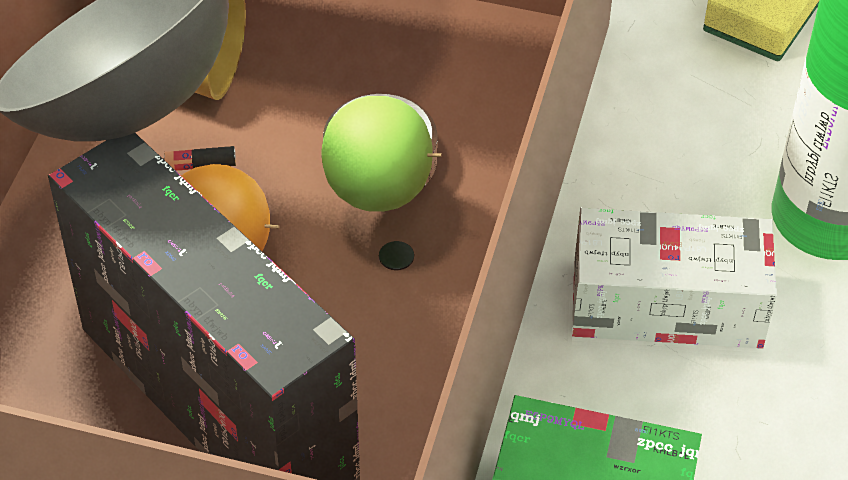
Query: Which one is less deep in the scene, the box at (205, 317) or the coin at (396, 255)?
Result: box
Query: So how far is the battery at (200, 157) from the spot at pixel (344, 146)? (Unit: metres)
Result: 0.11
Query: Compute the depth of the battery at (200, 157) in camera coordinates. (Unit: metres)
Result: 1.34
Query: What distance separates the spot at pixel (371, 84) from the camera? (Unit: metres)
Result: 1.48
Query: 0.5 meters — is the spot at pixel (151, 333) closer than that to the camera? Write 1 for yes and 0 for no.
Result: 0
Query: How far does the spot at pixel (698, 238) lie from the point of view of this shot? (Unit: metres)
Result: 1.31
